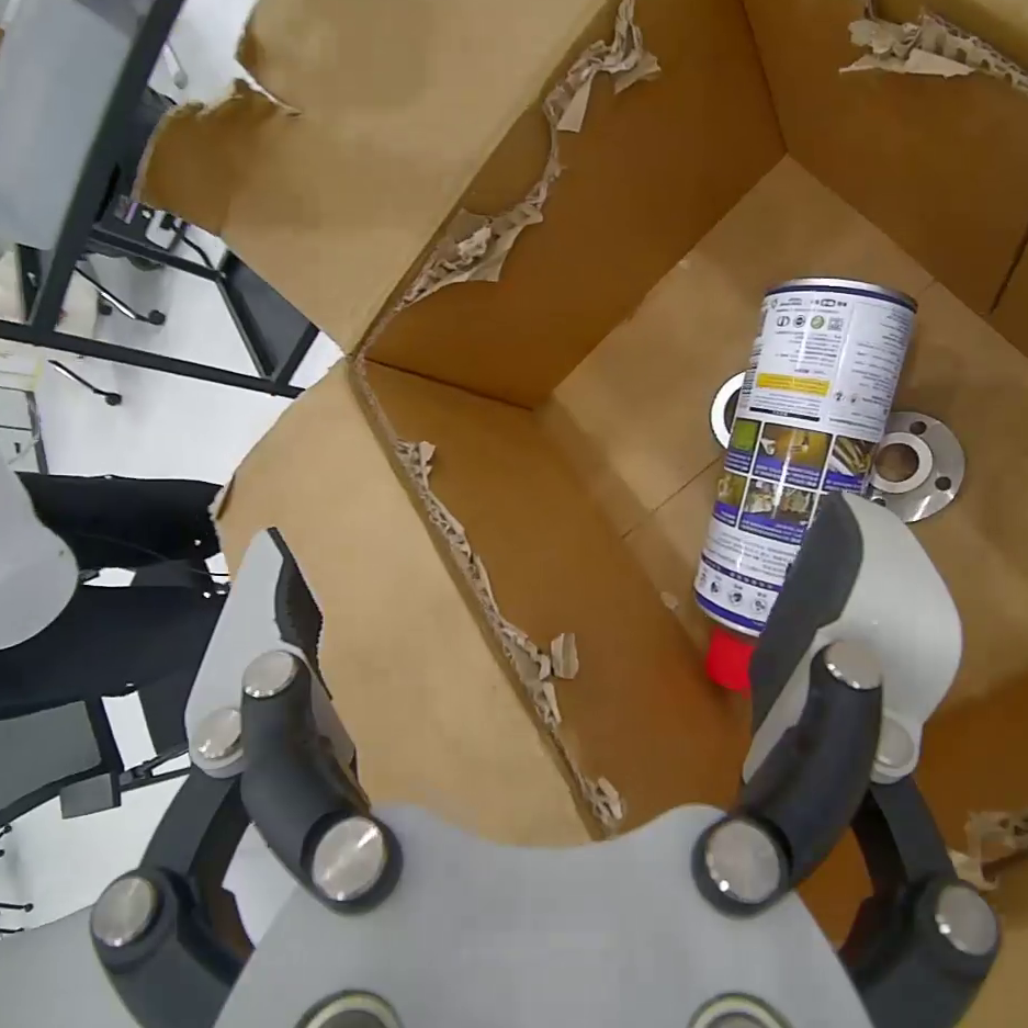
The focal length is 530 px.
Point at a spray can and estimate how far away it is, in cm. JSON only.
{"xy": [806, 442], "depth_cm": 23.2}
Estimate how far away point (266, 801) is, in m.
0.064
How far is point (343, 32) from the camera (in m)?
0.209
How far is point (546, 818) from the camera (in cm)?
18.4
